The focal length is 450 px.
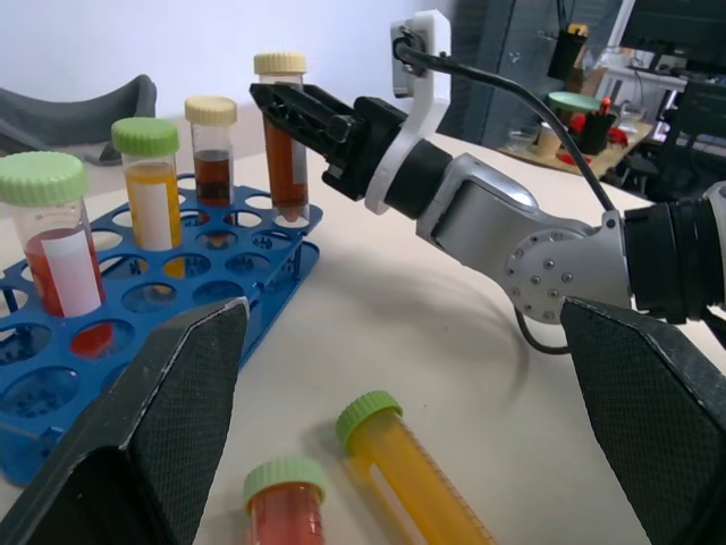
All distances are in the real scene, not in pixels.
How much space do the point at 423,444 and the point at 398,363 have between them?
0.058m

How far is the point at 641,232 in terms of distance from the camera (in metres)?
0.227

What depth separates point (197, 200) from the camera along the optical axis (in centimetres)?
33.5

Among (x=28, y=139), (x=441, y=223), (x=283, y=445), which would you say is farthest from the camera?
(x=28, y=139)

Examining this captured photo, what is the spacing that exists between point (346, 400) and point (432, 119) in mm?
168

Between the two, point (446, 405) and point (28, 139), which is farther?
point (28, 139)

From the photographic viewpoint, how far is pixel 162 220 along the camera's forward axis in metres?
0.273

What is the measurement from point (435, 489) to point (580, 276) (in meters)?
0.135

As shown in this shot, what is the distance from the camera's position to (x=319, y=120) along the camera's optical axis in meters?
0.267

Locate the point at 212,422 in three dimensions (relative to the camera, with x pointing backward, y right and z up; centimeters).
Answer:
(-8.0, -2.7, -2.7)

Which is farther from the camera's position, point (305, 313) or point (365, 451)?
point (305, 313)

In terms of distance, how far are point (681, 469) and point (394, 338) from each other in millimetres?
234

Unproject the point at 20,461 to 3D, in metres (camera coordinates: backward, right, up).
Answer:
(-0.198, -0.153, -0.085)

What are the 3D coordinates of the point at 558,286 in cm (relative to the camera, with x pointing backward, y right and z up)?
(-24.7, 10.8, -0.8)

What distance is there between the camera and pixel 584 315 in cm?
9.1

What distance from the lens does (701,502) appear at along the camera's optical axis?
0.060m

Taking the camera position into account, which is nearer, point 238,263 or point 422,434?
point 422,434

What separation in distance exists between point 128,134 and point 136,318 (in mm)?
98

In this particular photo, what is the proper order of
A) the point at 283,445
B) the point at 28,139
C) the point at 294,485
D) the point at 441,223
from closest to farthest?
the point at 294,485 < the point at 283,445 < the point at 441,223 < the point at 28,139

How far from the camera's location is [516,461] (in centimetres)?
22.4

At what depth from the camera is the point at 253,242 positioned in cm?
30.1

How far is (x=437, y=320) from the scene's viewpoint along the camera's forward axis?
31.5 cm

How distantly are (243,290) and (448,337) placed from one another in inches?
5.42
